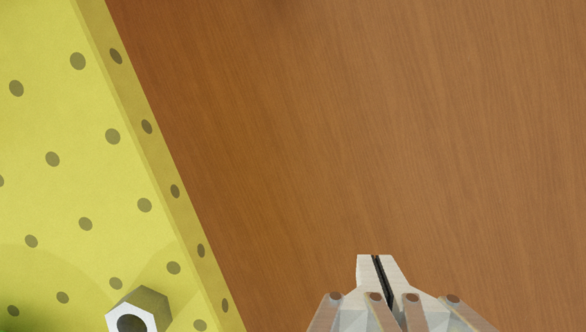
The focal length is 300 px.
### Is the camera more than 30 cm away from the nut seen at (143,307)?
No

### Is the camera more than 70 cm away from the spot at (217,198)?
Yes

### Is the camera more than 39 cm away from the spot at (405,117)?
Yes

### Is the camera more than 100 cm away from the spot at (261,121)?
No

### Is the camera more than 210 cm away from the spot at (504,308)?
No

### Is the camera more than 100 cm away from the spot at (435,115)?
No

